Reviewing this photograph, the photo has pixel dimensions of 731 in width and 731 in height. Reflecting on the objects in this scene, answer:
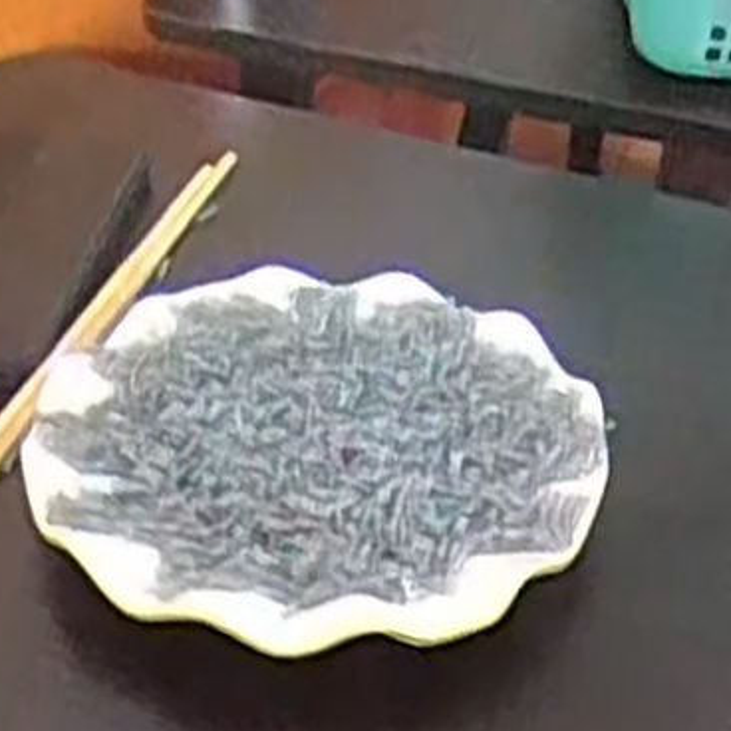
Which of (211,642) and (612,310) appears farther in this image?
(612,310)

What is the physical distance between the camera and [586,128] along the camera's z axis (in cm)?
76.0

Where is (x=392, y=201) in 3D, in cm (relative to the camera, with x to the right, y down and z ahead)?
(1.2, -7.6, 74.3)

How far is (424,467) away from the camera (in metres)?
0.51

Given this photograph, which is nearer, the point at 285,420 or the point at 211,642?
the point at 211,642

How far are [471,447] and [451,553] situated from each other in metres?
0.05

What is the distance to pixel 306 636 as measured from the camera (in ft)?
1.47

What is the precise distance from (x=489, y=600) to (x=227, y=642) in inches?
3.04

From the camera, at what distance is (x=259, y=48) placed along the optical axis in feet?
2.74

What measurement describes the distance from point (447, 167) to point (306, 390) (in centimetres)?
21.0

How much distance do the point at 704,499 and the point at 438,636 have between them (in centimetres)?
13.2

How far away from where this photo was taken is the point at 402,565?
47.6 centimetres

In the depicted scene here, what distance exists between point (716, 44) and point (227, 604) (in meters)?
0.43

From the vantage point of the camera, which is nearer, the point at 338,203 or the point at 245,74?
the point at 338,203

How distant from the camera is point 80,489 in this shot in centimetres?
49.6

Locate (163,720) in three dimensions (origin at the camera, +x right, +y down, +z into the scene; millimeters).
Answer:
(-59, 104, 457)

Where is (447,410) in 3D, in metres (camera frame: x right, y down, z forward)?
(0.028, 0.015, 0.534)

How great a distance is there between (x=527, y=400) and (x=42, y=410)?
0.16 metres

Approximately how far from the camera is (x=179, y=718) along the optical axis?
0.46 metres

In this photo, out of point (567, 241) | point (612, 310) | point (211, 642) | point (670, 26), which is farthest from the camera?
point (670, 26)

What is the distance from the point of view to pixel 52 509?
0.49 metres

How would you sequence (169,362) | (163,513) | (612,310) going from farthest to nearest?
(612,310) > (169,362) > (163,513)

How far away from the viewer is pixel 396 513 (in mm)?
492
